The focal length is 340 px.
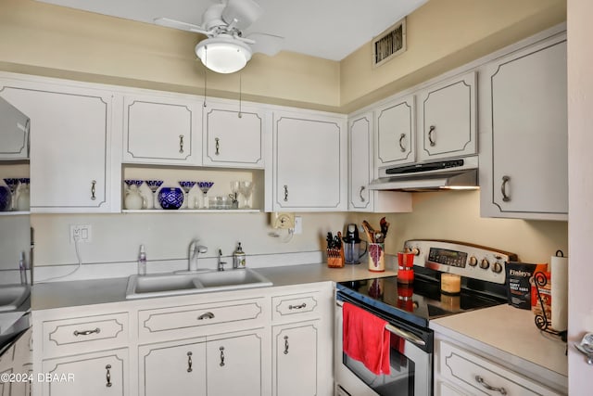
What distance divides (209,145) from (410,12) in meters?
1.45

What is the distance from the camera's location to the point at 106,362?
1.75 m

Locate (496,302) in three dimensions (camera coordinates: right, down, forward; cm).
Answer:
(102, 53, 175)

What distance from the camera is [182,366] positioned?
1.89 meters

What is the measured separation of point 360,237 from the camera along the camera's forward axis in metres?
3.03

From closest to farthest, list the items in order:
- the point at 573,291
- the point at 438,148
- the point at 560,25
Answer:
the point at 573,291 < the point at 560,25 < the point at 438,148

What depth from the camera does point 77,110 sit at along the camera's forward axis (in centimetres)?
202

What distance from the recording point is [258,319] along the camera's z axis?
81.0 inches

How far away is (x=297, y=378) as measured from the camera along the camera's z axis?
2143mm

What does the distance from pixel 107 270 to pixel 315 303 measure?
4.58 feet

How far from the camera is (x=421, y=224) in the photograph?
2.39m

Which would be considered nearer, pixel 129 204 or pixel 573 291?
pixel 573 291

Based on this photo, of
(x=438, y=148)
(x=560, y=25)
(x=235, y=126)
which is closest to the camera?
(x=560, y=25)

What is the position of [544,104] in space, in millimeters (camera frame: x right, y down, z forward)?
(1014, -383, 1399)

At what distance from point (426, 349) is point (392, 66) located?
5.10 ft

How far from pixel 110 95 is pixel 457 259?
2.32m

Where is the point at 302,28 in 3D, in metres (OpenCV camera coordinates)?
(0.04, -1.04, 2.11)

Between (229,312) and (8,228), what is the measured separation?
1.14 meters

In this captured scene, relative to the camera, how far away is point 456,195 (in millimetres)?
2119

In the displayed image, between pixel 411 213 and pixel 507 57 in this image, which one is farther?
pixel 411 213

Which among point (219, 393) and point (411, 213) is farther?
point (411, 213)

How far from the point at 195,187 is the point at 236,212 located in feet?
1.17

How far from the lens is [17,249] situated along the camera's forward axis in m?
1.31
